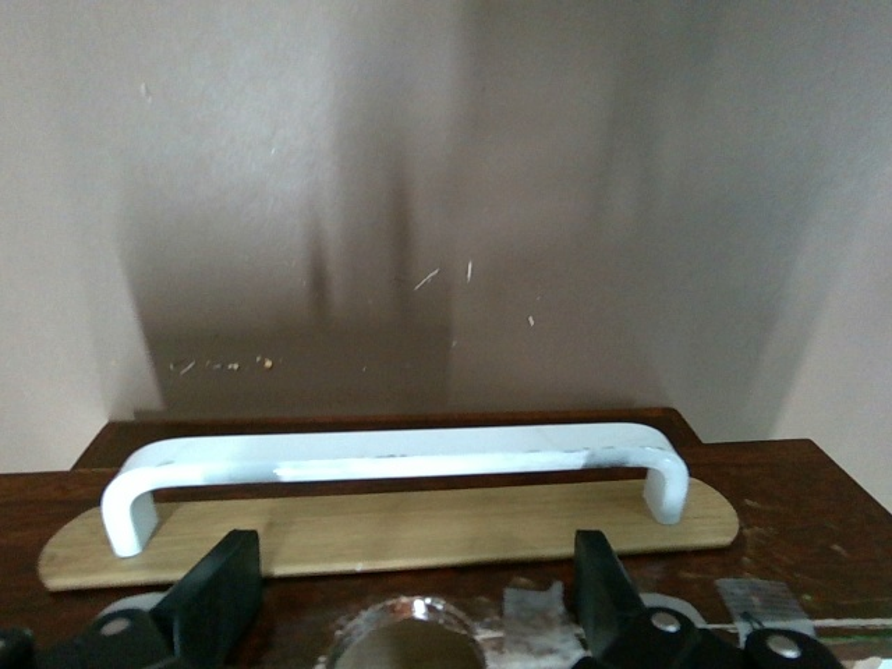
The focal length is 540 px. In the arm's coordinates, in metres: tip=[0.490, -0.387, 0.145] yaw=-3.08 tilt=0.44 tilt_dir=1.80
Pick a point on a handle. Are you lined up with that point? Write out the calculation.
Handle: pixel (392, 457)
Going straight down, the gripper lands at: (407, 313)
Error right in the picture ≈ -0.005 m
Error up in the picture ≈ 0.025 m (measured parallel to the ground, though from here the point appears below the landing spot)
Picture right, in the arm's axes = (cos(yaw), sin(yaw)) = (cos(-3.08), sin(-3.08)) = (-0.998, -0.062)
Picture up, in the arm's axes = (-sin(yaw), cos(yaw)) = (0.062, -0.998)
Move = error right × picture right + error up × picture up = -0.005 × (-0.998, -0.062) + 0.025 × (0.062, -0.998) = (0.007, -0.025) m
Target = tip + move = (0.490, -0.387) + (0.007, -0.025) = (0.497, -0.412) m
Length of the move = √(0.007² + (-0.025)²) = 0.026 m
Lined up (within 0.02 m)? 0.026 ≥ 0.02, so no
